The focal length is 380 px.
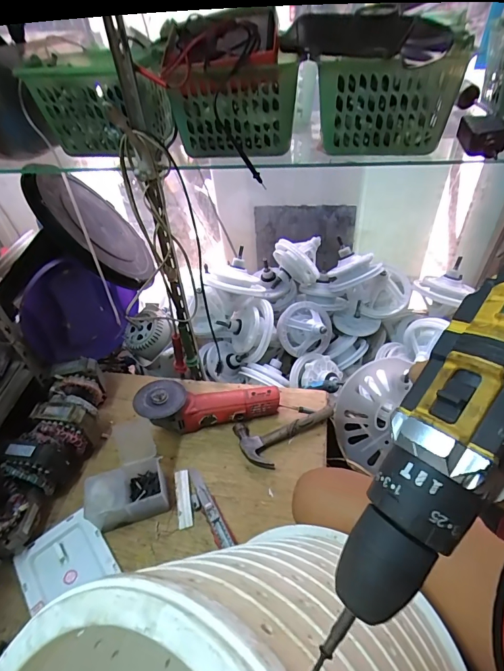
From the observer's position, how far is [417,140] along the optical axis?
0.556 metres

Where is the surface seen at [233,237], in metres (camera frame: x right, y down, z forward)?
(-0.059, -0.310, 1.206)

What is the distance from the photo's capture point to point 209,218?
103.4 cm

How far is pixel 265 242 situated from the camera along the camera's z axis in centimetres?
112.1

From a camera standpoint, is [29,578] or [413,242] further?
[413,242]

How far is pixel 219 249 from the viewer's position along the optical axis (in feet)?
3.651

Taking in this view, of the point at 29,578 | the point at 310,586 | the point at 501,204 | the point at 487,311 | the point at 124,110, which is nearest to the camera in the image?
the point at 487,311

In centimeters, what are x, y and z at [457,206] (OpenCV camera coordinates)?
(52.8, -33.3, 98.0)

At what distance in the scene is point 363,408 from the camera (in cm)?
85.0

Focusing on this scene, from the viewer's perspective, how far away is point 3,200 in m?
1.218

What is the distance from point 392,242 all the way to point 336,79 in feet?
2.110

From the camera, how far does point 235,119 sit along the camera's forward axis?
0.534 m

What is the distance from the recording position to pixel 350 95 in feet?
1.650

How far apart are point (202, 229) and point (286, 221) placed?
235 millimetres

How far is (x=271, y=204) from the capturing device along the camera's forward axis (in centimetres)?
120.0

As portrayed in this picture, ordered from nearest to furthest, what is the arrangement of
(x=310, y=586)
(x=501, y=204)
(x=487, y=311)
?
(x=487, y=311) < (x=310, y=586) < (x=501, y=204)

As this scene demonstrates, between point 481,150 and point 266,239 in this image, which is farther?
point 266,239

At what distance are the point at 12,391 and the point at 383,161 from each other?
829mm

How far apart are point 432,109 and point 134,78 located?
448 millimetres

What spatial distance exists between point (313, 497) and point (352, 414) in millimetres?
367

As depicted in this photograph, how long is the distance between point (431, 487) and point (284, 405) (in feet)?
2.109

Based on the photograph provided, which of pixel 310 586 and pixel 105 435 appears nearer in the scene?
pixel 310 586

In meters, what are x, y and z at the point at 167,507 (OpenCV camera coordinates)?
(-0.147, 0.302, 0.665)
